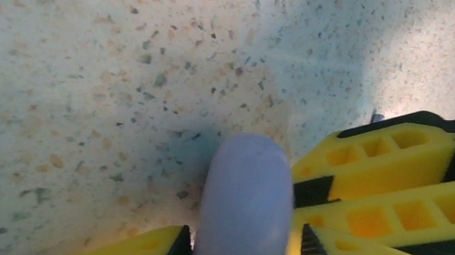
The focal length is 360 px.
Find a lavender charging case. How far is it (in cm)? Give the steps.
Pixel: (242, 232)
Endpoints: (198, 227), (287, 241)
Apparent span = √((287 − 198)² + (241 − 227)²) = 90 px
Actual span ≈ 1.9 cm
Depth = focal length × actual span / apparent span = 360 × 1.9 / 90 = 7.6 cm
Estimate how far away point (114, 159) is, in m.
0.084
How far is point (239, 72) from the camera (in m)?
0.110
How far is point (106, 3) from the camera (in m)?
0.074
